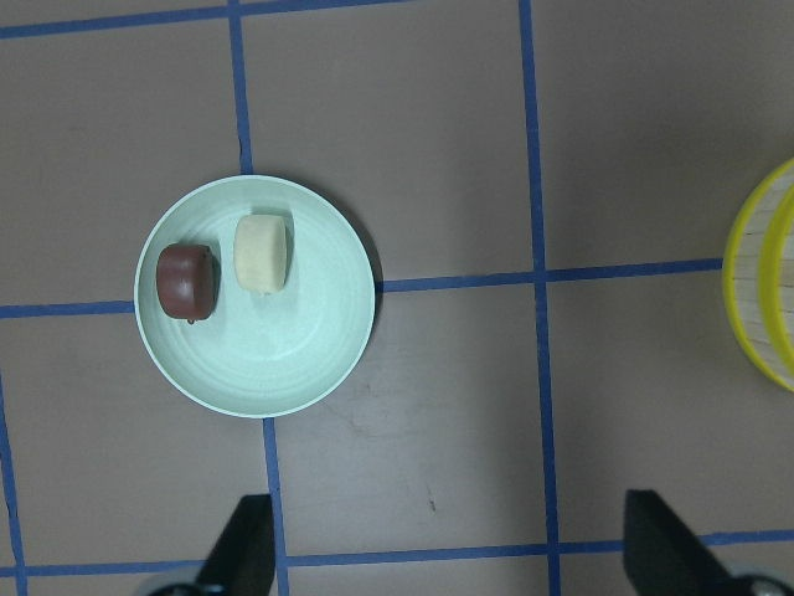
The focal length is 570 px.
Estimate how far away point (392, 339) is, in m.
0.497
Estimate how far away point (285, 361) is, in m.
0.498
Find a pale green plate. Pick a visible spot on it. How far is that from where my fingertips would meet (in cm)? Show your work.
Where the fingertips would meet: pixel (444, 506), depth ≈ 16.0 cm
Pale green plate: pixel (268, 354), depth ≈ 49.9 cm
Ahead = object depth - fingertip depth = 49.9 - 16.0 = 33.9 cm
Right of the fingertips ≈ -12.8 cm
Down from the fingertips ≈ -0.8 cm
Straight-line distance = sqrt(ahead^2 + right^2 + down^2) = sqrt(33.9^2 + (-12.8)^2 + (-0.8)^2) = 36.2 cm
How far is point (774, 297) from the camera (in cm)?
40.9
